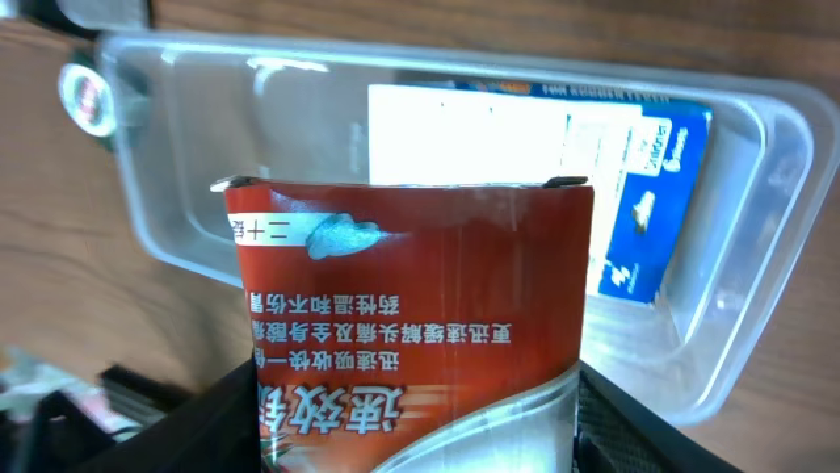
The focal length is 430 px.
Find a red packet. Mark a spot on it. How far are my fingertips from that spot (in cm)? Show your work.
Where the fingertips would meet: at (415, 391), depth: about 9.5 cm
Red packet: at (415, 284), depth: about 7.3 cm
Forward = object depth - fingertip depth = 7.3 - 9.5 = -2.2 cm
Right of the fingertips: about 0.0 cm
Down from the fingertips: about -2.6 cm
Straight-line distance = sqrt(forward^2 + right^2 + down^2) = sqrt((-2.2)^2 + 0.0^2 + (-2.6)^2) = 3.4 cm
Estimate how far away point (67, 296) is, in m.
0.534
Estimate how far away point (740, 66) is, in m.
0.200
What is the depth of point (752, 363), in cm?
24.5
